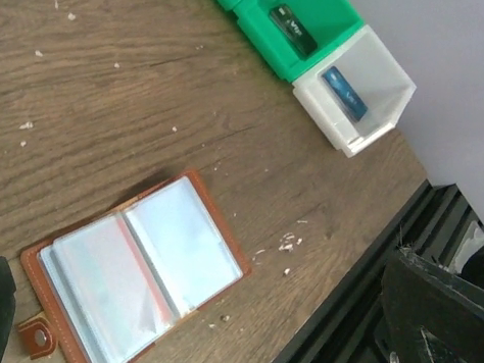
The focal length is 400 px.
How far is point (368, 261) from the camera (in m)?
0.472
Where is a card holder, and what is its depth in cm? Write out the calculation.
Pixel: (136, 258)
Edge pixels: (22, 338), (226, 224)
Size in the image = sqrt((226 - 22)^2 + (338 - 224)^2) = 234 px
Real size: about 17.0 cm
Depth = focal length * real size / size in the image = 400 * 17.0 / 234 = 29.1 cm
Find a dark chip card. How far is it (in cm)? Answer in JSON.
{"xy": [281, 13], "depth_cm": 62.0}
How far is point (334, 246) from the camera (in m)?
0.452
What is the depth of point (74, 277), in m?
0.274
